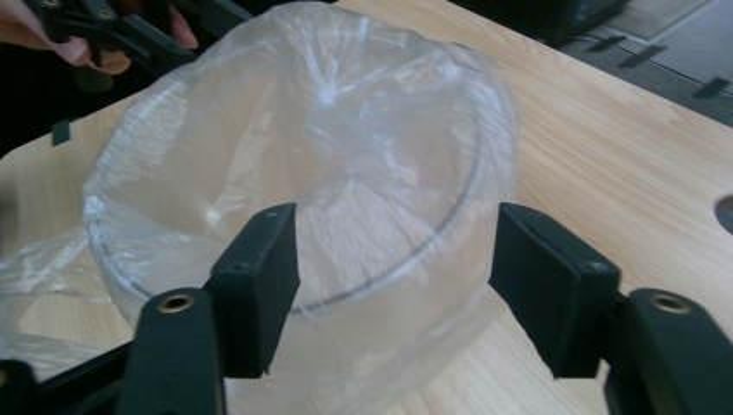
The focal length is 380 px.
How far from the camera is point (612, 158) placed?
32.9cm

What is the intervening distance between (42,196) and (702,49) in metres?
1.924

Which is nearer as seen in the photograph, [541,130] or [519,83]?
[541,130]

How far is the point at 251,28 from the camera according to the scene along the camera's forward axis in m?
0.206

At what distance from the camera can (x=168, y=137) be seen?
185 millimetres

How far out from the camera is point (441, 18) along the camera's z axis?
50.5 cm

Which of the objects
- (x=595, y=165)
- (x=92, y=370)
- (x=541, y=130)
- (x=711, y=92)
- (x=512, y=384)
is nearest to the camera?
(x=92, y=370)

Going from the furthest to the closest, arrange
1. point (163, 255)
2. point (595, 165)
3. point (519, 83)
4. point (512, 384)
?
point (519, 83)
point (595, 165)
point (512, 384)
point (163, 255)

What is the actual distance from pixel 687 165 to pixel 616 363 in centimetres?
34.2

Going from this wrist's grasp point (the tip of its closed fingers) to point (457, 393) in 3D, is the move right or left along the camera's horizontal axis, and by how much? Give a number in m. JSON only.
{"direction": "right", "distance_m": 0.049}

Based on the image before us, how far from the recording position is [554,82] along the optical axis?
0.399 m

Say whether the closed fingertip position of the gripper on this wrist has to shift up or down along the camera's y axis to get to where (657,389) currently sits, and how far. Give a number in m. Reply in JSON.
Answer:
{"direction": "down", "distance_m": 0.019}

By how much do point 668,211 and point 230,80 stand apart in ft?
1.081

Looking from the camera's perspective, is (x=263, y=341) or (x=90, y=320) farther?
(x=90, y=320)

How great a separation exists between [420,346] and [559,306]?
19.5 cm

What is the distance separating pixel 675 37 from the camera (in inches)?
55.95

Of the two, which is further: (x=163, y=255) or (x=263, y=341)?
(x=163, y=255)

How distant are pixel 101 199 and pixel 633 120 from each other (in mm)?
420

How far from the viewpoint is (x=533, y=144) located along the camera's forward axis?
34.9 cm

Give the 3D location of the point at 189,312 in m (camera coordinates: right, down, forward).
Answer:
(-0.030, 0.018, 0.063)

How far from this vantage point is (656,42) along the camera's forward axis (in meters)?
1.415

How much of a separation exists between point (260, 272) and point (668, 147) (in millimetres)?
390

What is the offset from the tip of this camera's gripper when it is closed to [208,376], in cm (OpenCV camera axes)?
(-3.0, 1.6, -6.2)

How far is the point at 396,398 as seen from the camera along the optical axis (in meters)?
0.237

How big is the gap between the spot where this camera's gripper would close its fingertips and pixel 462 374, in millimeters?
172

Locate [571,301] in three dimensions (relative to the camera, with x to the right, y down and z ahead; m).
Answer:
(0.039, 0.018, 0.070)

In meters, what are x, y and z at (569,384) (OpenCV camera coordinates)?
(0.125, 0.109, 0.229)
